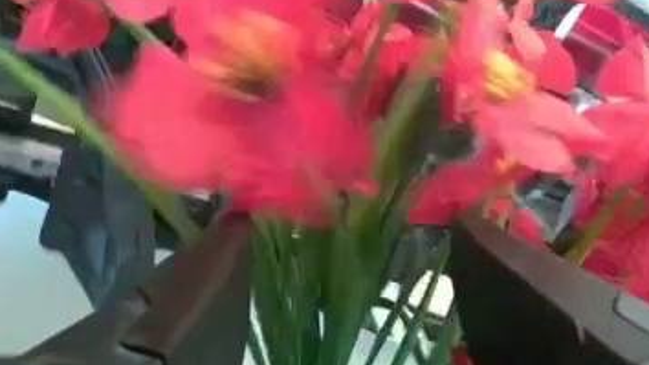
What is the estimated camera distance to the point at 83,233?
20.4 cm

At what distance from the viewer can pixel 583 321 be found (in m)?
0.069

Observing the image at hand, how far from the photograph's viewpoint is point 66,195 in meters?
0.203

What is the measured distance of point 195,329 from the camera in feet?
0.235

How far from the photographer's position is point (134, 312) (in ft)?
0.220

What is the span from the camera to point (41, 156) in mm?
202

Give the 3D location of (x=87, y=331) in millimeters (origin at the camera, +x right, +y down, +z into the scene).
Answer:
(-25, 16, 63)

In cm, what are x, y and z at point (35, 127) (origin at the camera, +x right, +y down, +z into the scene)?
(-10.1, -1.9, 20.0)

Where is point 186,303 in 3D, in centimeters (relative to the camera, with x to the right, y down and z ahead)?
(-1.6, 1.4, 7.1)

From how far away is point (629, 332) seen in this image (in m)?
0.067

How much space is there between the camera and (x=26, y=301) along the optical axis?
0.372 m

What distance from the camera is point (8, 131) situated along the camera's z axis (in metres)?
0.197
